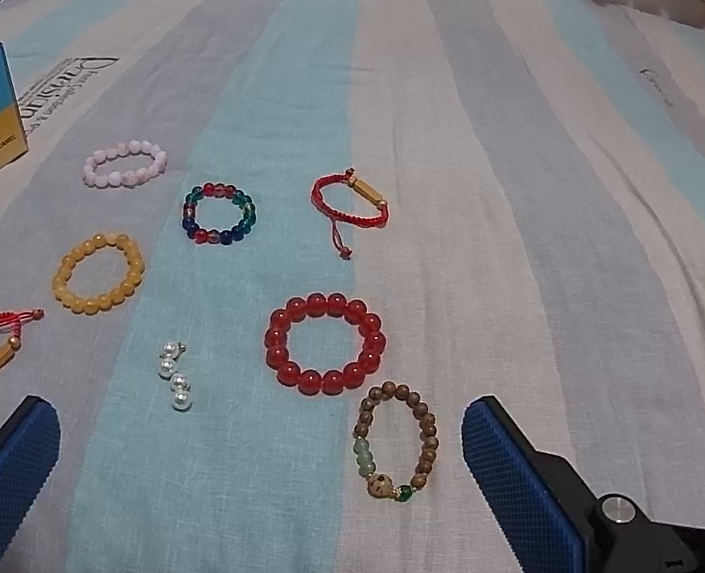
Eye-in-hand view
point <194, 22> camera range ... 70.4 cm.
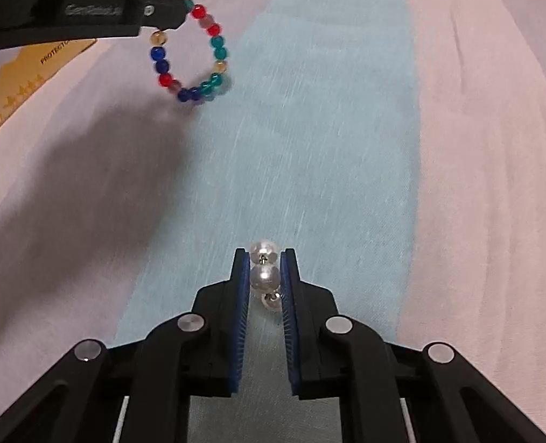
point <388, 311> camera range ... 16.8 cm.
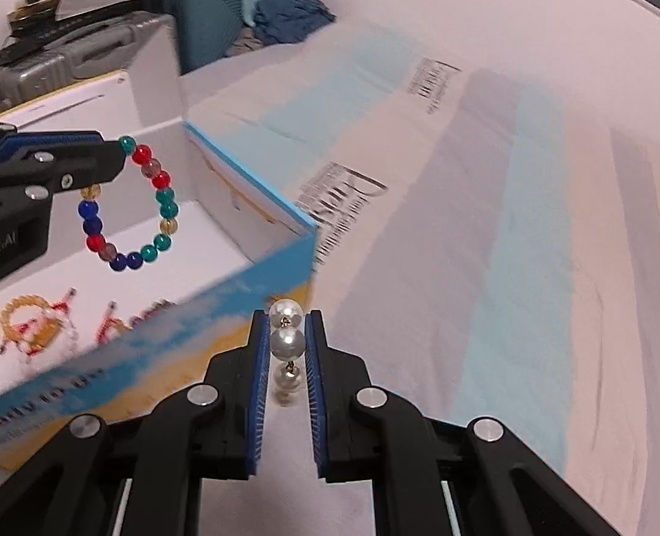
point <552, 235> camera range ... 54.4 cm.
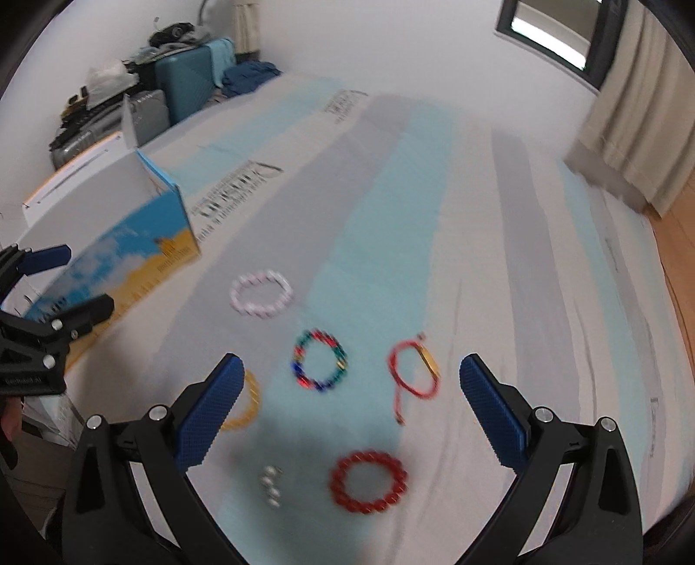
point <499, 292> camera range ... 38.4 cm.
